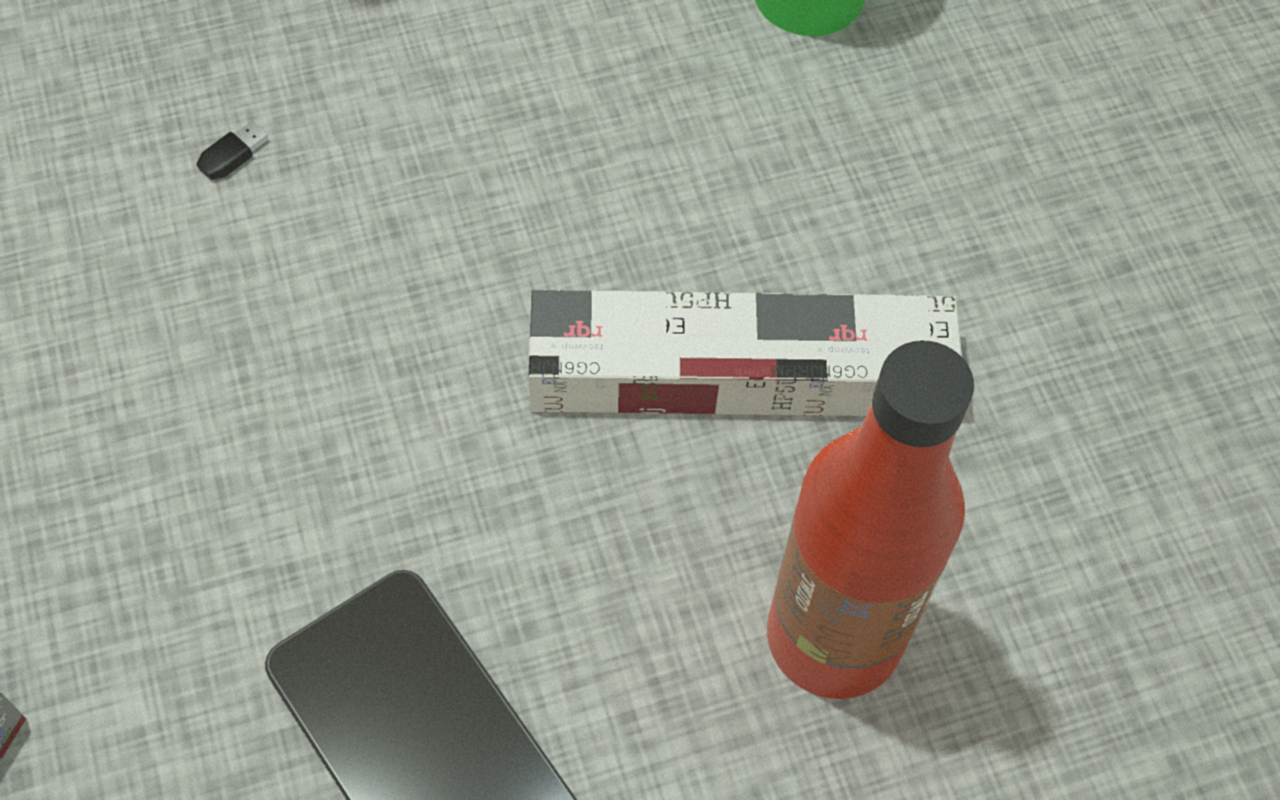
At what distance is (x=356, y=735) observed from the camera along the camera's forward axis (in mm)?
717

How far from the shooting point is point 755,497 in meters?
0.78

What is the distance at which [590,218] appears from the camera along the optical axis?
848 millimetres

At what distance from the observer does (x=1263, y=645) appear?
2.473 feet

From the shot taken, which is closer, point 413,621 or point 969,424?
point 413,621

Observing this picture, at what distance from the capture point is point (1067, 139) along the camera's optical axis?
877 millimetres

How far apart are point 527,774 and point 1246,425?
370mm

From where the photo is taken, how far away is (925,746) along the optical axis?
0.73 meters

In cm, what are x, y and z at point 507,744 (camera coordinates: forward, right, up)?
(71.6, -5.5, -14.3)

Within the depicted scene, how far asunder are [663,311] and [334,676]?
0.22 m

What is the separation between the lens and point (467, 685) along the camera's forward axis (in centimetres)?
72.8

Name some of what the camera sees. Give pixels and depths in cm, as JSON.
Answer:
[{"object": "box", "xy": [722, 350], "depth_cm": 77.5}, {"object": "plug", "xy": [231, 151], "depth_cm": 85.1}]

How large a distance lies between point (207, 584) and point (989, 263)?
39.7 centimetres

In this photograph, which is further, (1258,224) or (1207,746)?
(1258,224)

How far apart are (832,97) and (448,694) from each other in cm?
36.8

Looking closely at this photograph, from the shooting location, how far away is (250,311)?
81.9 cm

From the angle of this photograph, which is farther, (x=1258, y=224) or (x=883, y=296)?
(x=1258, y=224)

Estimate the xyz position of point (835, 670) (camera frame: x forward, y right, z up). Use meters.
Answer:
(0.706, 0.080, -0.111)
